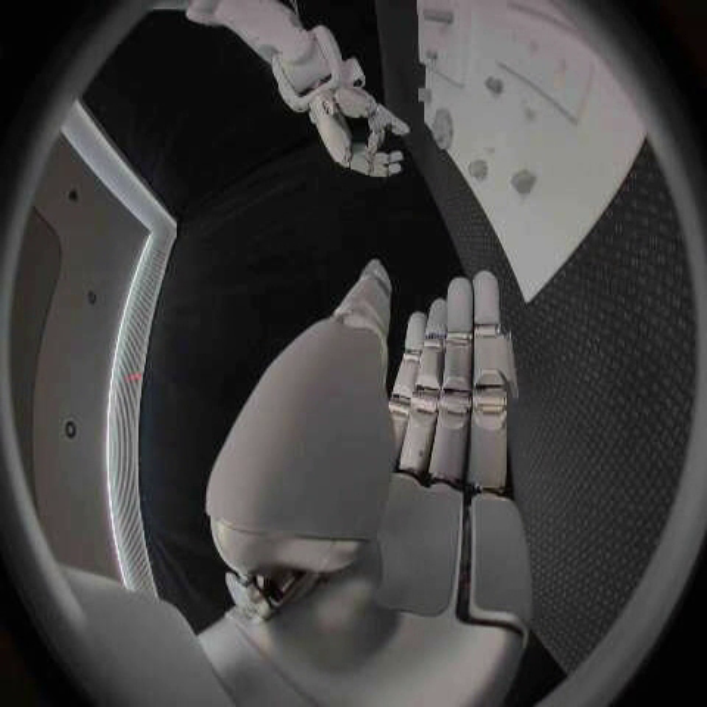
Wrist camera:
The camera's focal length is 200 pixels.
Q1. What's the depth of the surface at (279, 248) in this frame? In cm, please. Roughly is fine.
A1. That's 95 cm.

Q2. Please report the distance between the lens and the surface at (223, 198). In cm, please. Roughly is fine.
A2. Maybe 127 cm.

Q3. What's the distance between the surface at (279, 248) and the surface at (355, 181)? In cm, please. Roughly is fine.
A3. I'd say 52 cm.

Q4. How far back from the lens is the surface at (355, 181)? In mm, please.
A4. 1002 mm.

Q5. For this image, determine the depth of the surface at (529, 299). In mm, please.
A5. 193 mm or so.

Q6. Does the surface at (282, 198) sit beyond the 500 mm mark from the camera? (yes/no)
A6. Yes

